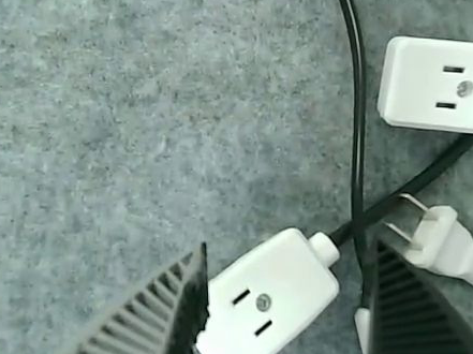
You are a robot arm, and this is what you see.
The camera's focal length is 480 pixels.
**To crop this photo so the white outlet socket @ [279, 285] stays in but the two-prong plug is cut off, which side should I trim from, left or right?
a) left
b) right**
b)

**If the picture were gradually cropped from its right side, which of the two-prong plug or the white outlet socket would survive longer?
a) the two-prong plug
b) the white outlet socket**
b)

